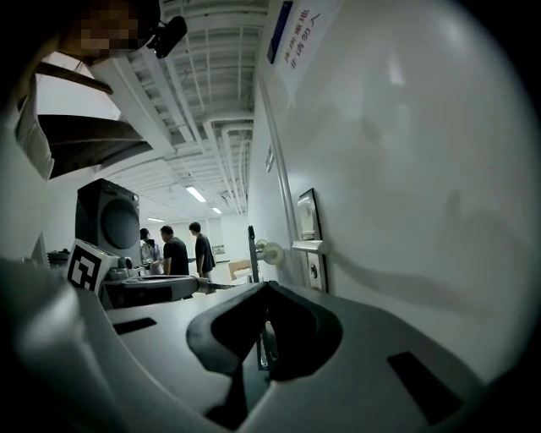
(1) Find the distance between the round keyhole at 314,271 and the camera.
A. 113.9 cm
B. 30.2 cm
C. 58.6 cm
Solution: B.
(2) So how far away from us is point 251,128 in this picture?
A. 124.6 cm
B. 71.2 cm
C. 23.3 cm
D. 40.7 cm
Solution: A.
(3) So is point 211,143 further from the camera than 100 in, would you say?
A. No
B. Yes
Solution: A.
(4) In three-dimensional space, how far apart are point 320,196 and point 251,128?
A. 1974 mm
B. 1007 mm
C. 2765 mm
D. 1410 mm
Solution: D.
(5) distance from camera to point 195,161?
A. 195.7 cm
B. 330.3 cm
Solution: A.
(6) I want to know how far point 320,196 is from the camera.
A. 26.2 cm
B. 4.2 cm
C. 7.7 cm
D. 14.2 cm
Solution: A.
